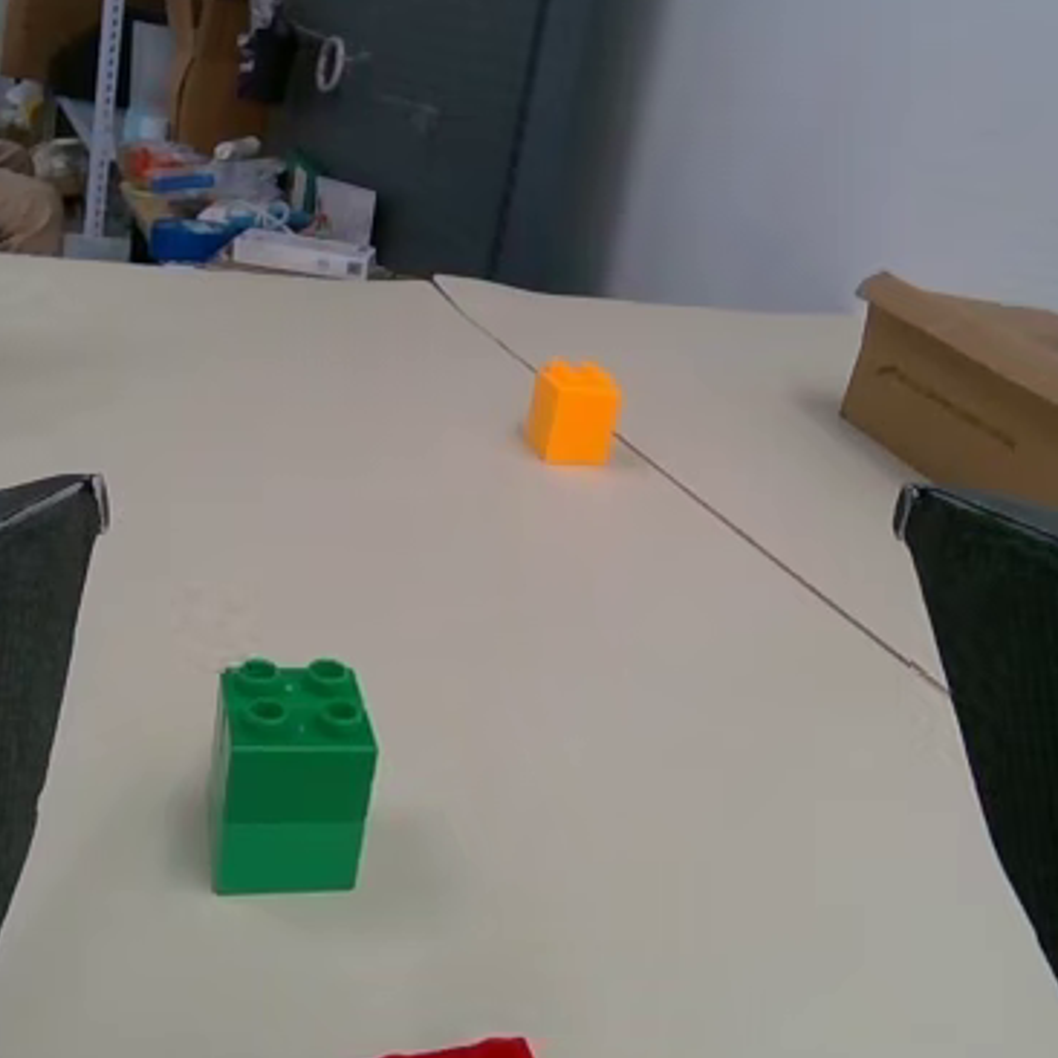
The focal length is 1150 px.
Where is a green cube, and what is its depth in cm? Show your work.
Location: (296, 773)
Edges: (294, 669), (294, 891)
Span in pixels = 891 - 669 = 222 px
Physical span ≈ 4.7 cm
Distance = focal length × physical span / span in pixels = 1150 × 4.7 / 222 = 24.3 cm
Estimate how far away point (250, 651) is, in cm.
32.5
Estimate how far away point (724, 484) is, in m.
0.53
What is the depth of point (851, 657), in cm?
38.3
